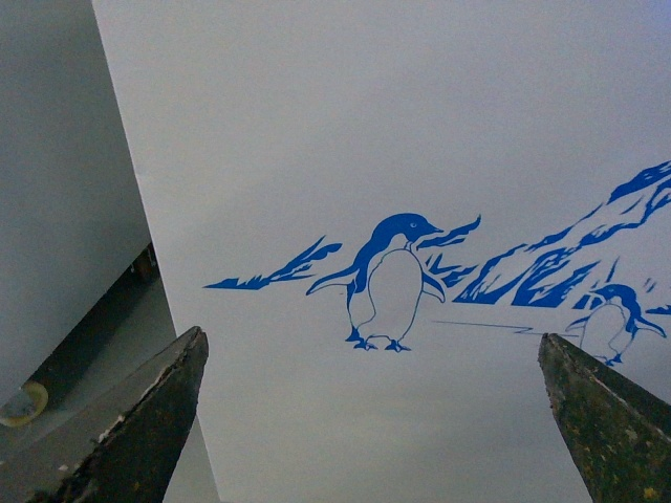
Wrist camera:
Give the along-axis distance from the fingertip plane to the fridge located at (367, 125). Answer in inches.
6.5in
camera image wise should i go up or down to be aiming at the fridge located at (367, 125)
up
